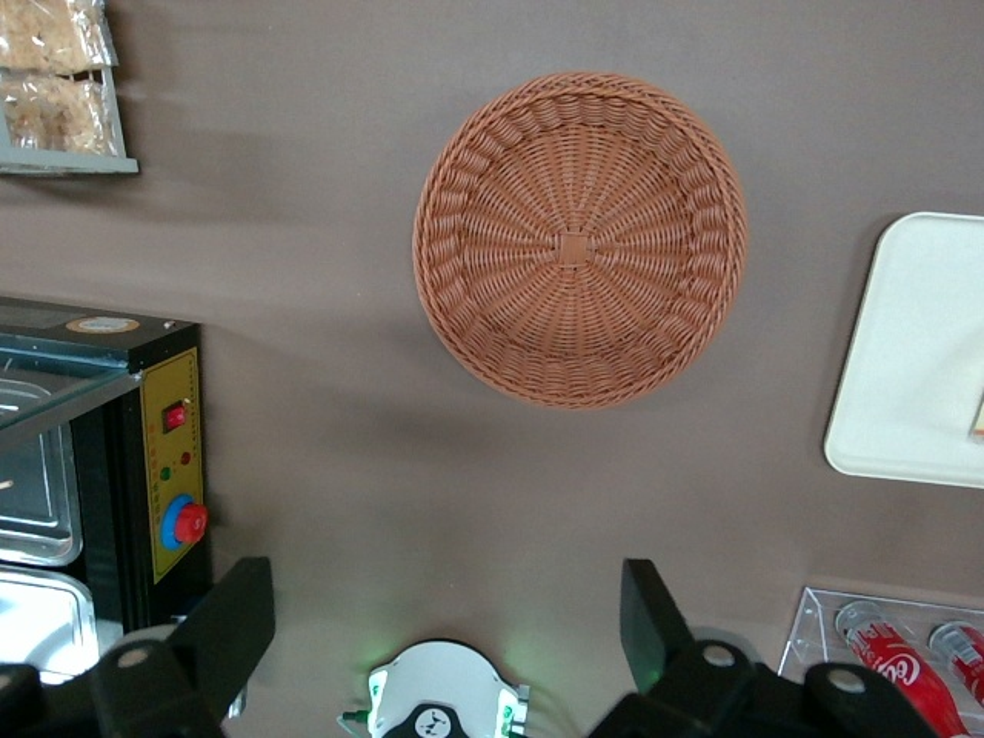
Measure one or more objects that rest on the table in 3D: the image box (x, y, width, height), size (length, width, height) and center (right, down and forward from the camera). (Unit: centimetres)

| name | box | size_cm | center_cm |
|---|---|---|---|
| brown wicker basket | [414, 72, 332, 337] | [28.1, 28.0, 6.1] | [7.8, -10.9, 55.2] |

